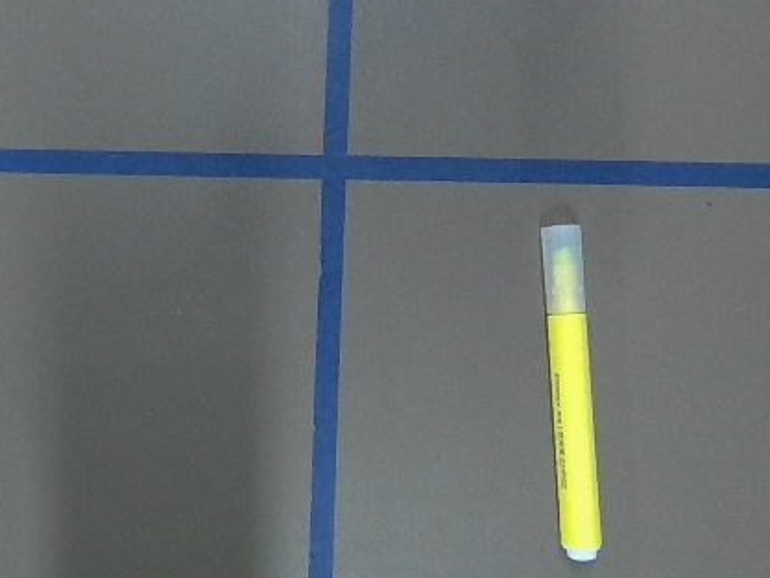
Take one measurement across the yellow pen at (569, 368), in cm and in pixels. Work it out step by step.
Actual size ~ 13.3 cm
Opposite edges: (560, 226), (582, 560)
Size in pixels = sqrt((582 - 560)**2 + (560 - 226)**2) = 335 px
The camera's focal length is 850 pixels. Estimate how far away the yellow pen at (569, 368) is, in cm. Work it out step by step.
Distance = focal length * actual size / size in pixels = 850 * 13.3 / 335 = 33.7 cm
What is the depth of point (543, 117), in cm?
35.1
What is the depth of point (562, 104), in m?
0.35
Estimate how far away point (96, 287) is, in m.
0.36
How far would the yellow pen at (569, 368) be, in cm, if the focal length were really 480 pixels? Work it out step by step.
Distance = focal length * actual size / size in pixels = 480 * 13.3 / 335 = 19.1 cm
